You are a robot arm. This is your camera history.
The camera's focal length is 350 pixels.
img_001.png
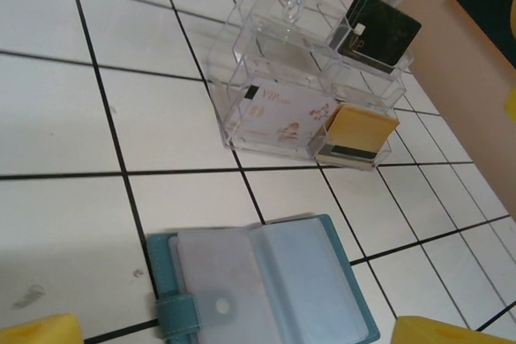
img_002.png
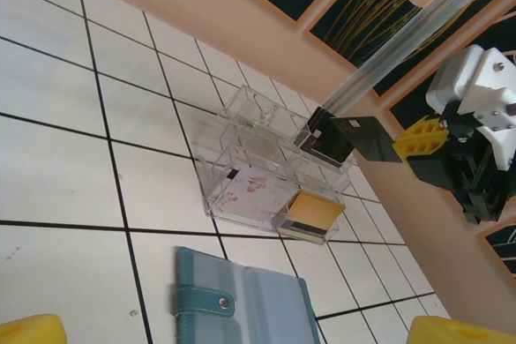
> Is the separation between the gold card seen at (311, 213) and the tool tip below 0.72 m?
Yes
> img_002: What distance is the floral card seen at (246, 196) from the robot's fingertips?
Approximately 0.286 m
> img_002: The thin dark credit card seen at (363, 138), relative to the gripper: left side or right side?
Right
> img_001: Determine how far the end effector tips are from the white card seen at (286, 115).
Approximately 0.244 m
